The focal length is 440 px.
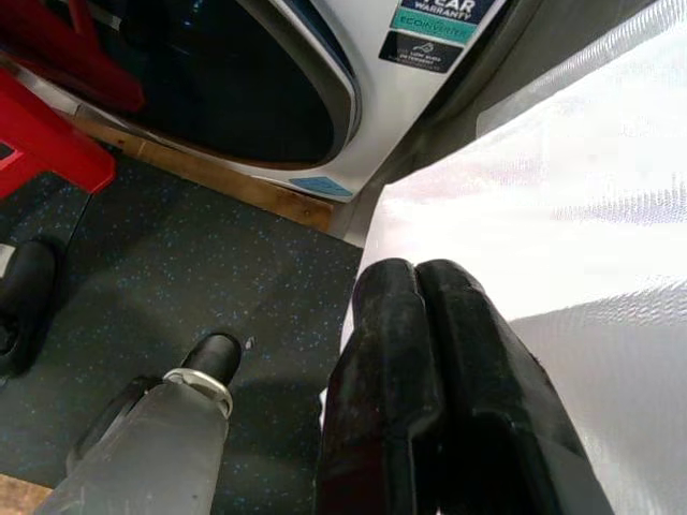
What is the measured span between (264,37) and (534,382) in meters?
0.260

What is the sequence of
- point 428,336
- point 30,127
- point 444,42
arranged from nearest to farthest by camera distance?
1. point 428,336
2. point 444,42
3. point 30,127

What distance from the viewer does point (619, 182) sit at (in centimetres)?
13.8

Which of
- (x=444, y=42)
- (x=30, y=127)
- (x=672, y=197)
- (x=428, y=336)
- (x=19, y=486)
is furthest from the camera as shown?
(x=19, y=486)

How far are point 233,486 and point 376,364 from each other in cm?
67.5

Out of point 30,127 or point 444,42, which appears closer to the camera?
point 444,42

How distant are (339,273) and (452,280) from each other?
60.2 cm

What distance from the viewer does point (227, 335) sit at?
25.22 inches

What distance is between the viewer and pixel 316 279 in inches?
26.37

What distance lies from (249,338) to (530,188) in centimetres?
53.3

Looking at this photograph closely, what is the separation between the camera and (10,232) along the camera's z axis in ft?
2.042

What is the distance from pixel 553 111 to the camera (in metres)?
0.180

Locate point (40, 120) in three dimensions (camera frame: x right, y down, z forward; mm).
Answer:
(-342, -150, 483)

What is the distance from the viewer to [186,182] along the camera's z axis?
661 mm

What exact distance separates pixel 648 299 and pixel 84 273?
69.1 centimetres

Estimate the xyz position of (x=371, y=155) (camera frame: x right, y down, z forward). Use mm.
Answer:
(29, -106, 464)

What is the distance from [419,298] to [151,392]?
0.302 meters

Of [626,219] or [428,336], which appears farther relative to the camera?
[626,219]

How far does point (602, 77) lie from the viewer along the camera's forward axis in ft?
0.524

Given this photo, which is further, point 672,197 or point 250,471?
point 250,471

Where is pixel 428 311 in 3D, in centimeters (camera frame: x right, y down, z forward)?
(1.4, 1.0, 7.3)

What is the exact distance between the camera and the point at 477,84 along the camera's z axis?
21.83 inches

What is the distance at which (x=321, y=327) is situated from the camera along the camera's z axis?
664 millimetres
